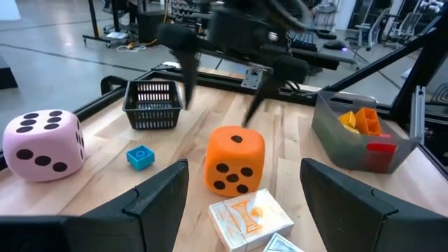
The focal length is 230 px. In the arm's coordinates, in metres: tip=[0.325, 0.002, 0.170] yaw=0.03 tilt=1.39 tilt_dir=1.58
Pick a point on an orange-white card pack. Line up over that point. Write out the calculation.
Orange-white card pack: pixel (249, 217)
Where the gripper would land: below the picture
Error right in the picture ~ 0.036 m
Error up in the picture ~ 0.106 m
Picture right, in the arm's axes = (cos(yaw), sin(yaw)) = (cos(0.03), sin(0.03)) = (1.000, 0.030)
Picture up, in the arm's axes = (-sin(yaw), cos(yaw)) = (-0.030, 1.000)
Move = error right * picture right + error up * picture up = 0.036 * (1.000, 0.030) + 0.106 * (-0.030, 1.000) = (0.033, 0.107) m
Goal = tip + move = (0.325, 0.002) + (0.033, 0.107) = (0.358, 0.109) m
Length of the move = sqrt(0.033**2 + 0.107**2) = 0.112 m
Lined up before moving (within 0.02 m)? 0.112 >= 0.02, so no
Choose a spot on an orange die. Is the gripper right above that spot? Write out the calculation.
Orange die: pixel (235, 148)
Where the gripper would land: below the picture
Error right in the picture ~ 0.012 m
Error up in the picture ~ 0.166 m
Picture right, in the arm's axes = (cos(yaw), sin(yaw)) = (cos(0.03), sin(0.03)) = (1.000, 0.030)
Picture up, in the arm's axes = (-sin(yaw), cos(yaw)) = (-0.030, 1.000)
Move = error right * picture right + error up * picture up = 0.012 * (1.000, 0.030) + 0.166 * (-0.030, 1.000) = (0.007, 0.166) m
Goal = tip + move = (0.325, 0.002) + (0.007, 0.166) = (0.332, 0.168) m
Length of the move = sqrt(0.007**2 + 0.166**2) = 0.166 m
Lined up (within 0.02 m)? 0.166 >= 0.02, so no
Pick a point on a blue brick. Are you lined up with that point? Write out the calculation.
Blue brick: pixel (141, 157)
Where the gripper would land: below the picture
Error right in the picture ~ -0.133 m
Error up in the picture ~ 0.206 m
Picture right, in the arm's axes = (cos(yaw), sin(yaw)) = (cos(0.03), sin(0.03)) = (1.000, 0.030)
Picture up, in the arm's axes = (-sin(yaw), cos(yaw)) = (-0.030, 1.000)
Move = error right * picture right + error up * picture up = -0.133 * (1.000, 0.030) + 0.206 * (-0.030, 1.000) = (-0.139, 0.202) m
Goal = tip + move = (0.325, 0.002) + (-0.139, 0.202) = (0.186, 0.204) m
Length of the move = sqrt((-0.139)**2 + 0.202**2) = 0.245 m
Lined up (within 0.02 m)? 0.245 >= 0.02, so no
